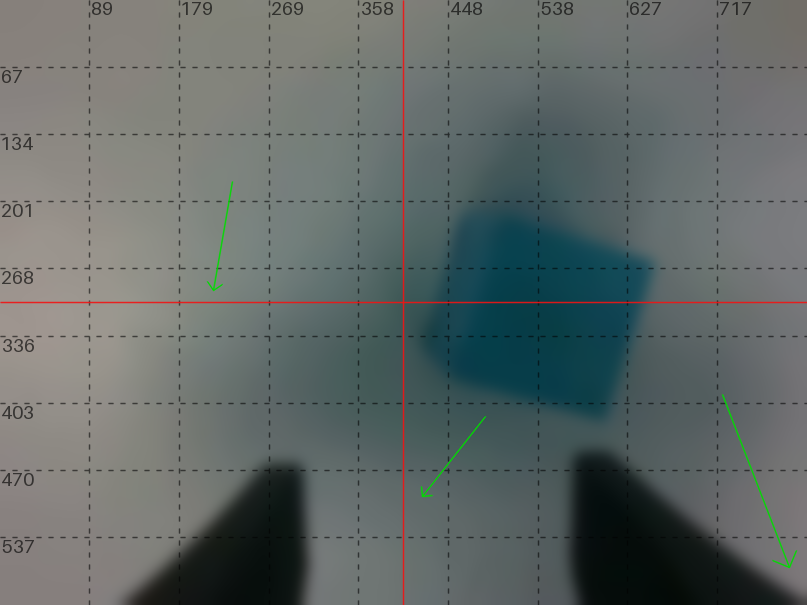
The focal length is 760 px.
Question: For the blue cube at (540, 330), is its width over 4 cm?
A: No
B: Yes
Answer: B

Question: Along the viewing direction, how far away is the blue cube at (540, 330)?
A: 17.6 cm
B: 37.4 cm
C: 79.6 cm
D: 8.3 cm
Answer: A

